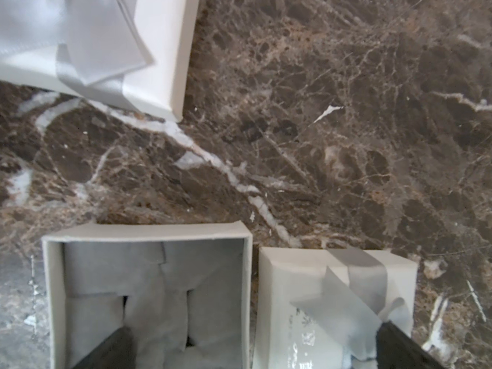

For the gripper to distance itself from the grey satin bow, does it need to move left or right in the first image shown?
Right
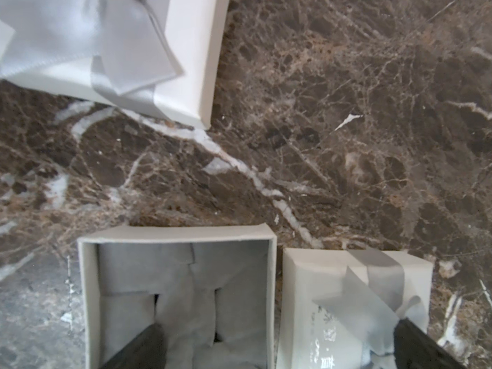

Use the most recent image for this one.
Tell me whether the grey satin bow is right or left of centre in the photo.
Left
